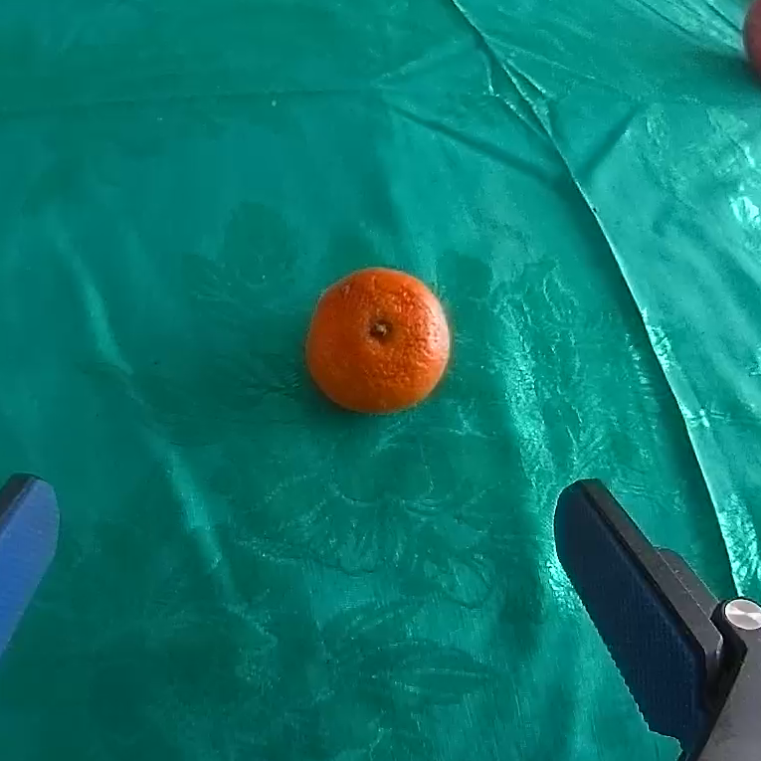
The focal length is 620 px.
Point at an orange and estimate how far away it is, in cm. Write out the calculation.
Pixel: (379, 333)
Opposite edges: (306, 340), (450, 340)
Apparent size = 450 - 306 = 144 px
Physical size ≈ 3.2 cm
Depth = focal length * physical size / apparent size = 620 * 3.2 / 144 = 13.8 cm
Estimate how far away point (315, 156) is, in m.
0.191
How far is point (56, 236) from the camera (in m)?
0.167
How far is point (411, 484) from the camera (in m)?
0.134
